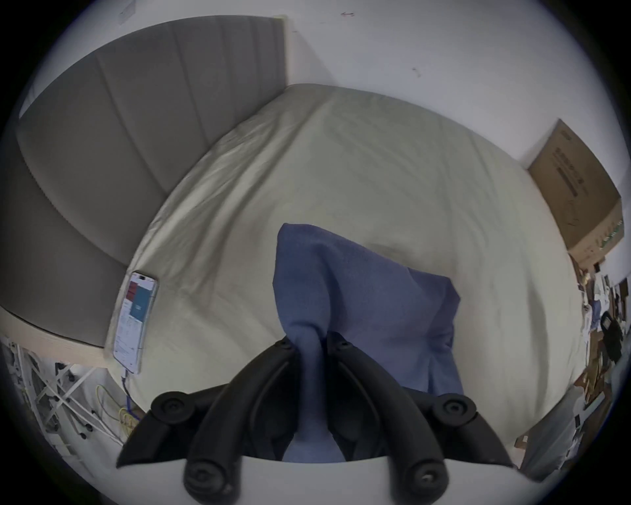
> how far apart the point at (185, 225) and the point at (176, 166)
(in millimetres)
about 147 mm
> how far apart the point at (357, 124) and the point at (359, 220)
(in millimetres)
about 340 mm
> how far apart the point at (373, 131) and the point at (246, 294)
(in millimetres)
about 484 mm
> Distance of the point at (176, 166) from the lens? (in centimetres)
about 28.5 cm
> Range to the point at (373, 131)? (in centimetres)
about 41.1 cm
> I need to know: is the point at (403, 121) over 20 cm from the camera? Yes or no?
yes
